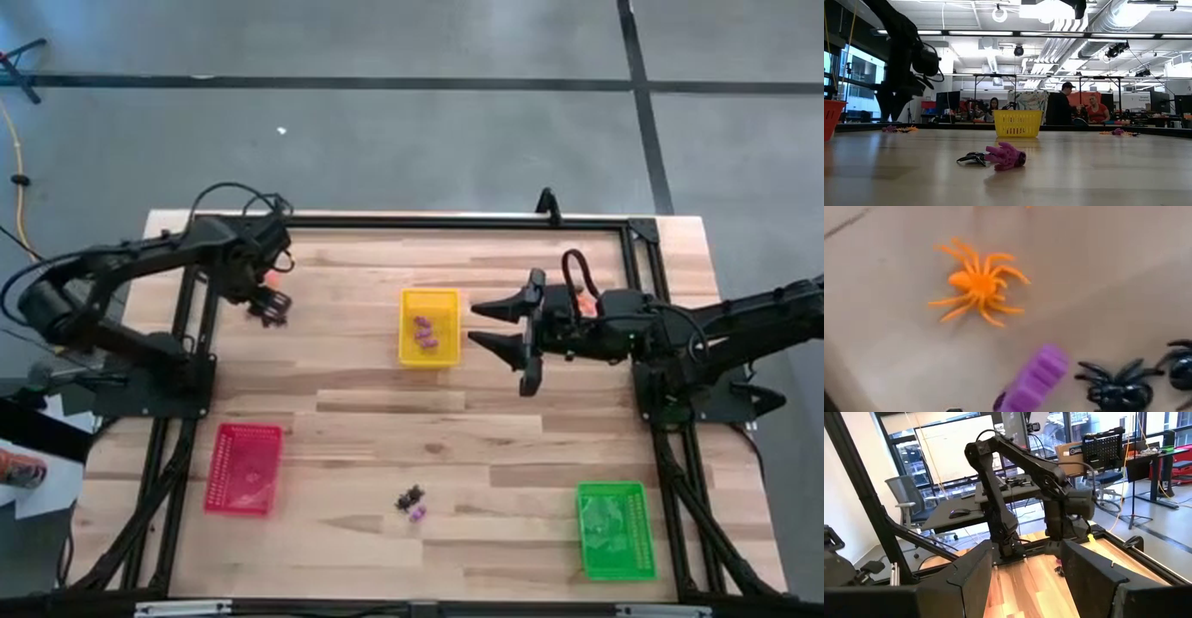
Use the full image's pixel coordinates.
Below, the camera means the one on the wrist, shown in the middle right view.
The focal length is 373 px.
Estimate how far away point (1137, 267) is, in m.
0.113
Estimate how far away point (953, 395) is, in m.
0.137
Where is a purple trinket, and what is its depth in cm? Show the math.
Location: (1030, 385)
Edge pixels: (1017, 376), (1045, 399)
Size in pixels = sqrt((1045 - 1017)**2 + (399 - 376)**2) = 36 px
True size ~ 1.3 cm
Distance from the camera = focal length * true size / size in pixels = 373 * 1.3 / 36 = 13.5 cm
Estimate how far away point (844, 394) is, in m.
0.143
